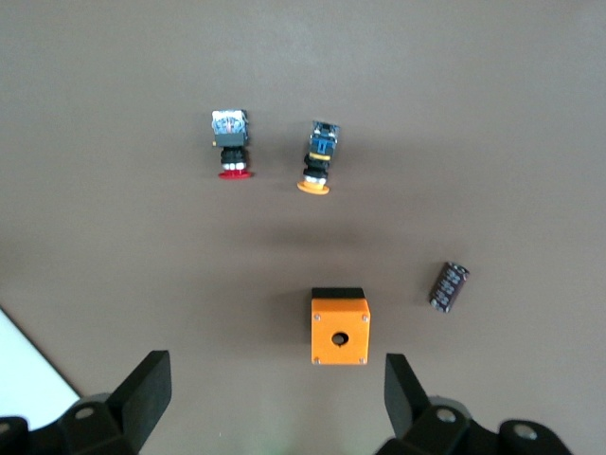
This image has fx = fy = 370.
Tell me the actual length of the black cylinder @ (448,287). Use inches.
2.6 inches
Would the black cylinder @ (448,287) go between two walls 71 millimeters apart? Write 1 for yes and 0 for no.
1
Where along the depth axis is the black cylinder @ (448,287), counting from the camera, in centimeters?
48.0 centimeters
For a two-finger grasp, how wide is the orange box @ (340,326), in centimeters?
7.4 centimeters
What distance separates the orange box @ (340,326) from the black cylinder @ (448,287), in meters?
0.153 meters
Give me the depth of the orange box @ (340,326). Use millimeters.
455 millimeters
